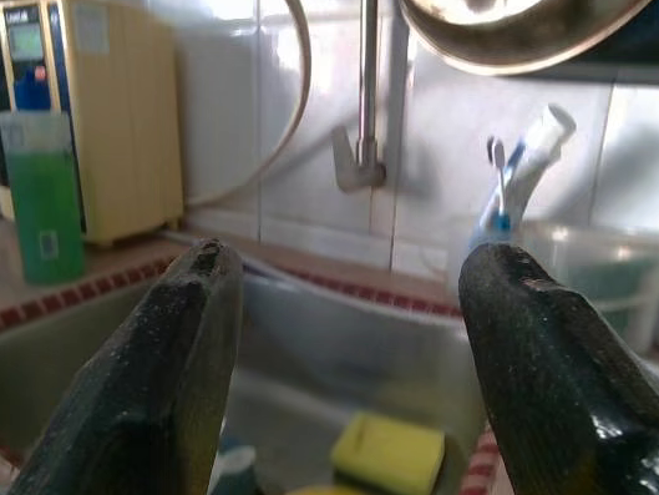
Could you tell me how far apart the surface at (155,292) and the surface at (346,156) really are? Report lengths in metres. Around 0.440 metres.
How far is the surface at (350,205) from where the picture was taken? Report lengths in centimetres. Maybe 59.5 centimetres.
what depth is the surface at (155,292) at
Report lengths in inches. Somewhere near 2.9 inches.
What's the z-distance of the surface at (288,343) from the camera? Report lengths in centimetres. Around 56.7 centimetres.
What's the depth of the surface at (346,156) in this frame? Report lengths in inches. About 19.7 inches from the camera.
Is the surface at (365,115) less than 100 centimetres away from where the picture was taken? yes
